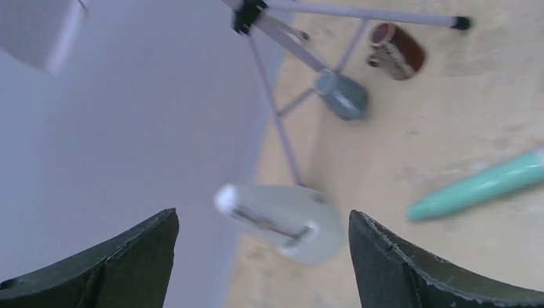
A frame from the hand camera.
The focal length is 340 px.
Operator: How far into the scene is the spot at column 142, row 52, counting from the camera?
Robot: 65 centimeters
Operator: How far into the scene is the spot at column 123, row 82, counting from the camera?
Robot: 62 centimeters
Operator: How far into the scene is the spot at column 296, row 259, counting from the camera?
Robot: 54 centimeters
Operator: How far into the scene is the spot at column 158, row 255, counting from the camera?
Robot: 13 centimeters
